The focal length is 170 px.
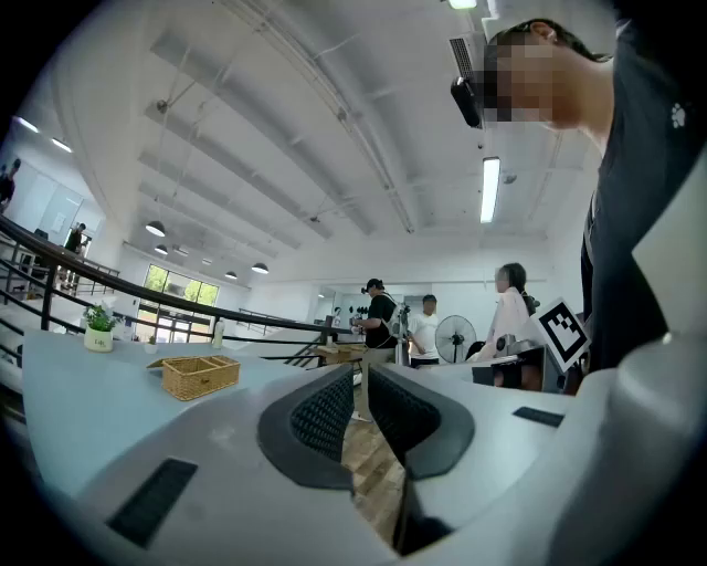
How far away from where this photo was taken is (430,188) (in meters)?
2.652

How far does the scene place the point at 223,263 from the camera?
5.549 metres

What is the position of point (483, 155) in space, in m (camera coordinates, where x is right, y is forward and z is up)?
(1.869, 1.752, 1.875)

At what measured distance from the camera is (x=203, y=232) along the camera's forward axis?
449.5cm

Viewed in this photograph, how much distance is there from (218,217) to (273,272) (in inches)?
109.56

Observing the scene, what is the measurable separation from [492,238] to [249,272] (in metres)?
8.296

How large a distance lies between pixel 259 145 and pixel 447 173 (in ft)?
10.980

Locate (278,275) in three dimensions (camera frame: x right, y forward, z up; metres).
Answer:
(-2.888, 5.854, 0.224)

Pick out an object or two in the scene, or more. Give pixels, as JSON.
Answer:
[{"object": "wicker box", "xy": [199, 376]}]

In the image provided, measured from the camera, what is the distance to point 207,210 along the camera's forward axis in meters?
3.701

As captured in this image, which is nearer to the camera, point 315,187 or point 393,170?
point 393,170

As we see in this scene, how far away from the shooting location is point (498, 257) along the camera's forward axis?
283.4 cm

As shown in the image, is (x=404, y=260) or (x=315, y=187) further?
(x=404, y=260)

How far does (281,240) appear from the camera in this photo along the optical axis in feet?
16.576

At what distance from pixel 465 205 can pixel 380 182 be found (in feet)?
5.723

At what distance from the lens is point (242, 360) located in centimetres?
85.1

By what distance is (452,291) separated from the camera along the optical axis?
3.125 m
